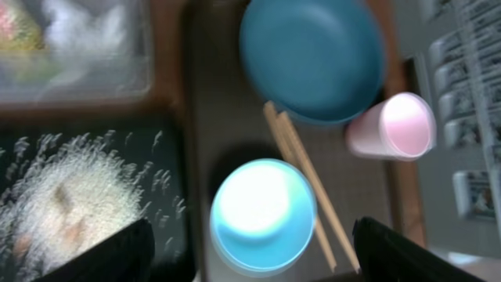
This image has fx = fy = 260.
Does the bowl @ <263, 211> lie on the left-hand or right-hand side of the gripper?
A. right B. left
A
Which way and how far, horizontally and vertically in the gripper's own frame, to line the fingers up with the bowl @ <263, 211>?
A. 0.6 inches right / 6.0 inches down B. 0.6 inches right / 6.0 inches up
A
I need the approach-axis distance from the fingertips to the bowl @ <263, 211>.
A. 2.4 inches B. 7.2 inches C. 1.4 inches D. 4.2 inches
B
